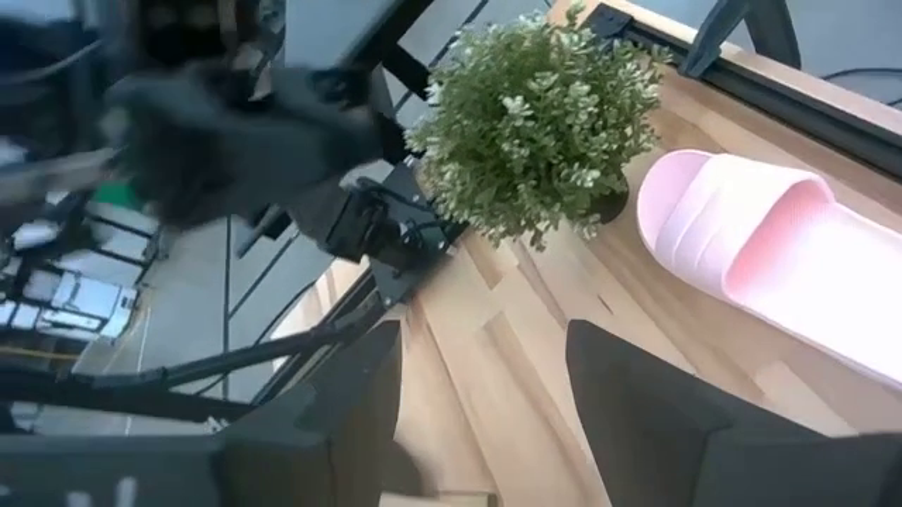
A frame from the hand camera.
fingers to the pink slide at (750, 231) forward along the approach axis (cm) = 19
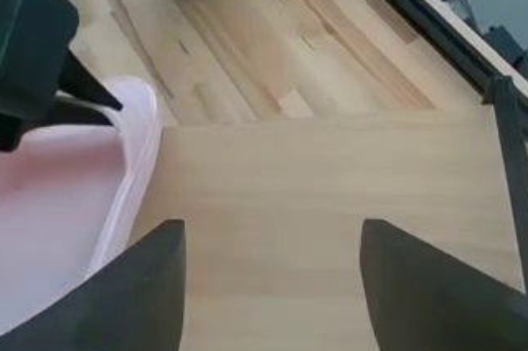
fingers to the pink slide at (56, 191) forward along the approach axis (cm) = 20
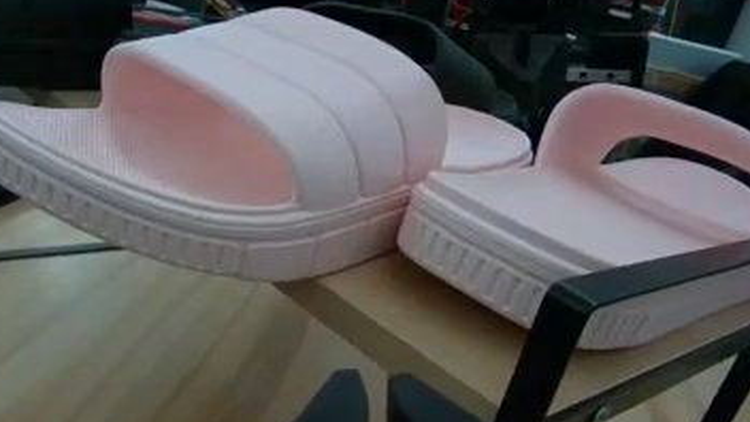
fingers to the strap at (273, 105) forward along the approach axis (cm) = 10
